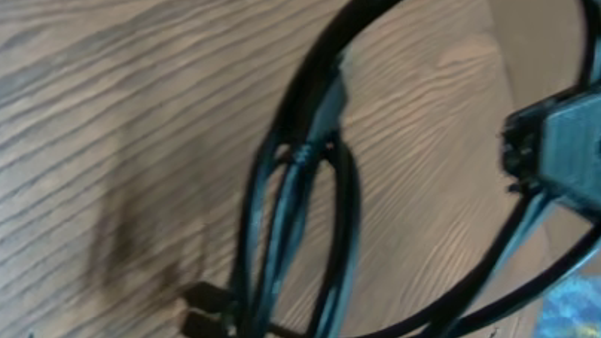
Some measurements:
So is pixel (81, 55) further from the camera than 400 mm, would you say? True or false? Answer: false
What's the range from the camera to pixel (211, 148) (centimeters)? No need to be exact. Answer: Maybe 29 cm.
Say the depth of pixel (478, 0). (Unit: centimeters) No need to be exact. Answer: Looks like 72 cm.
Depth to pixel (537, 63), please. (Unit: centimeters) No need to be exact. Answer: Approximately 76 cm.
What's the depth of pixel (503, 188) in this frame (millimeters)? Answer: Roughly 697 mm from the viewpoint.
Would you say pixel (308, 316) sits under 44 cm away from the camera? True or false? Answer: true
